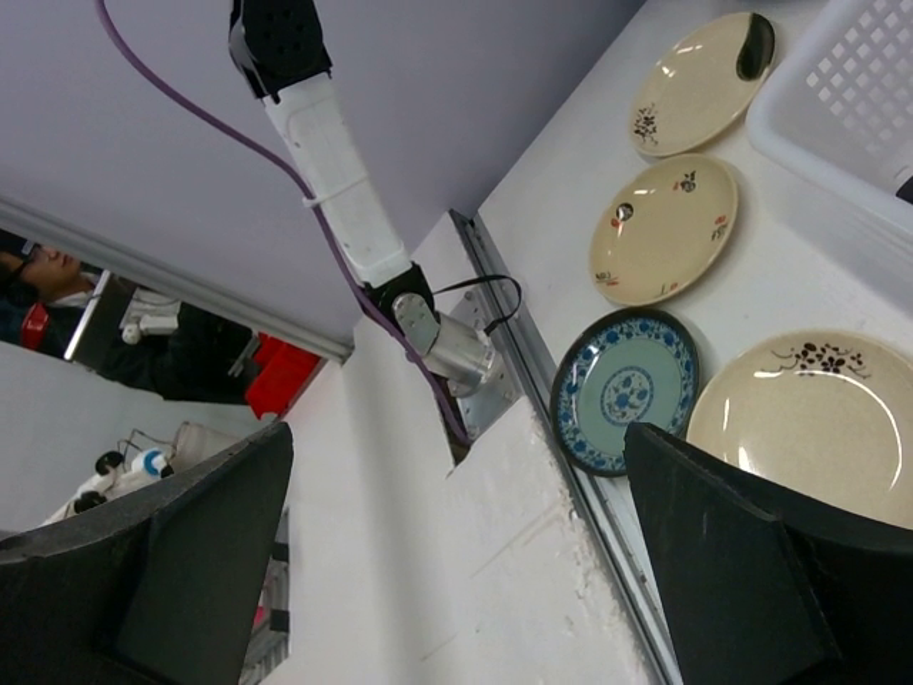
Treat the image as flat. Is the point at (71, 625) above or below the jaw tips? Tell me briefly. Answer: The point at (71, 625) appears below the jaw tips in the image.
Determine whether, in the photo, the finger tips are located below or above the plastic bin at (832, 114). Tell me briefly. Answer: The finger tips appear below the plastic bin at (832, 114) in the photo.
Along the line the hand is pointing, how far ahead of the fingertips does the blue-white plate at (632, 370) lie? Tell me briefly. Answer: Around 22.3 cm to go.
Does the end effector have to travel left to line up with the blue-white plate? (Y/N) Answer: N.
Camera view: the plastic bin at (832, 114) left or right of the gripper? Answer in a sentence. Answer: Pretty sure it's right.
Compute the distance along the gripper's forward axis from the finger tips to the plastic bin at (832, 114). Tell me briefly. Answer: Close to 26.7 cm.
